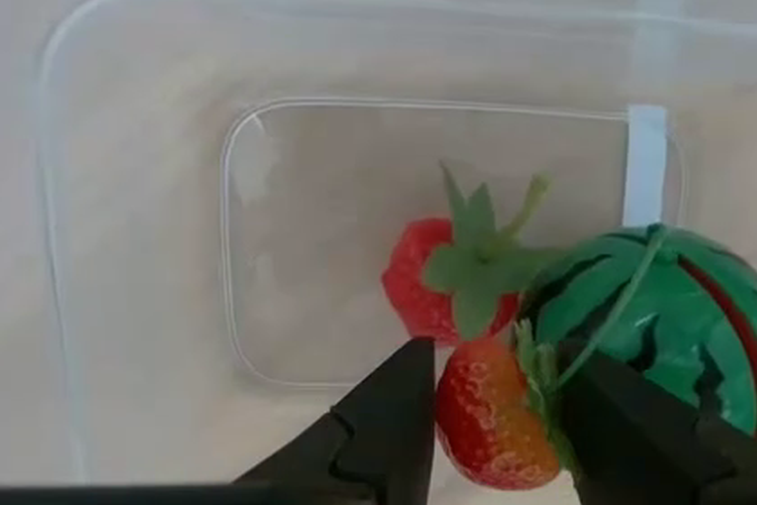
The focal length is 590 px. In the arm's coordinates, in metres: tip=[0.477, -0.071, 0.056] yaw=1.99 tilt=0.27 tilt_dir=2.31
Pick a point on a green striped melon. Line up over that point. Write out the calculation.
Green striped melon: pixel (678, 320)
Going straight down, the gripper lands at: (502, 367)
Offset right in the picture ≈ 0.036 m
Offset up in the picture ≈ 0.007 m
Picture right, in the arm's axes = (cos(yaw), sin(yaw)) = (cos(1.99), sin(1.99)) = (-0.407, 0.913)
Picture up, in the arm's axes = (-sin(yaw), cos(yaw)) = (-0.913, -0.407)
Move = offset right · picture right + offset up · picture up = 0.036 · (-0.407, 0.913) + 0.007 · (-0.913, -0.407) = (-0.021, 0.030) m
Goal = tip + move = (0.477, -0.071) + (-0.021, 0.030) = (0.456, -0.041) m
Distance to move = √((-0.021)² + 0.030²) = 0.037 m
Already lined up (within 0.02 m)? 0.037 ≥ 0.02, so no
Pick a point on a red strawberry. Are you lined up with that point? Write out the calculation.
Red strawberry: pixel (429, 280)
Going straight down, the gripper lands at: (502, 367)
Offset right in the picture ≈ -0.005 m
Offset up in the picture ≈ 0.007 m
Picture right, in the arm's axes = (cos(yaw), sin(yaw)) = (cos(1.99), sin(1.99)) = (-0.407, 0.913)
Picture up, in the arm's axes = (-sin(yaw), cos(yaw)) = (-0.913, -0.407)
Move = offset right · picture right + offset up · picture up = -0.005 · (-0.407, 0.913) + 0.007 · (-0.913, -0.407) = (-0.004, -0.007) m
Goal = tip + move = (0.477, -0.071) + (-0.004, -0.007) = (0.473, -0.078) m
Distance to move = √((-0.004)² + (-0.007)²) = 0.008 m
Lined up (within 0.02 m)? 0.008 < 0.02, so yes
